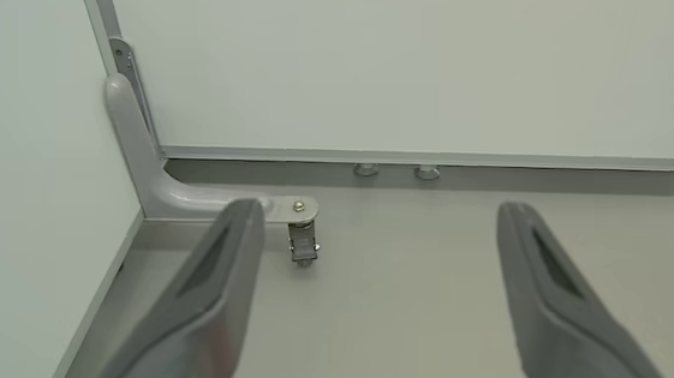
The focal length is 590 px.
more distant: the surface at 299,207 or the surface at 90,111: surface at 299,207
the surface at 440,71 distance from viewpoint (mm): 703
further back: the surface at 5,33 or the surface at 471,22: surface at 471,22
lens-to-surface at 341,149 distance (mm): 784
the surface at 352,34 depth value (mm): 681
